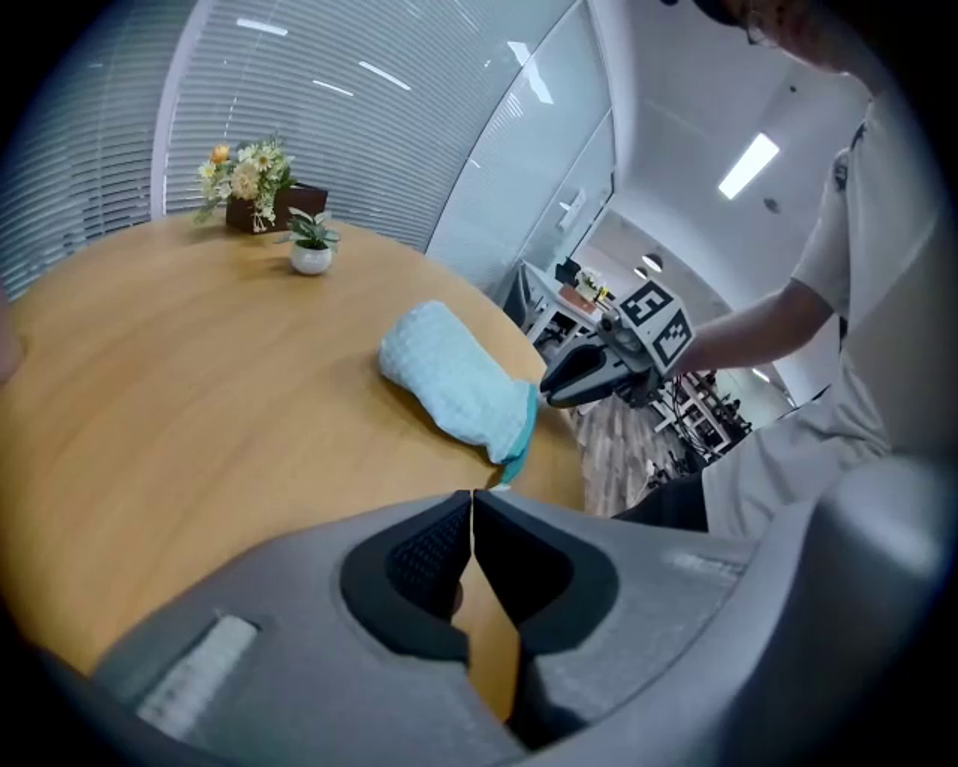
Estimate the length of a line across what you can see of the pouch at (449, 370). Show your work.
Physical span ≈ 18.1 cm
Opposite edges: (397, 321), (529, 447)
Apparent span = sqrt((529 - 397)^2 + (447 - 321)^2) = 182 px
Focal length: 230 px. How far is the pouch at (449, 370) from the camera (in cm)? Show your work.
Depth = focal length * physical span / apparent span = 230 * 18.1 / 182 = 22.9 cm
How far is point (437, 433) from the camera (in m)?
0.207
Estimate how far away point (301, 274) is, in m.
0.279
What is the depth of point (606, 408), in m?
2.608
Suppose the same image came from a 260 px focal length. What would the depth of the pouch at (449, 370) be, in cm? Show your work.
Depth = focal length * physical span / apparent span = 260 * 18.1 / 182 = 25.9 cm
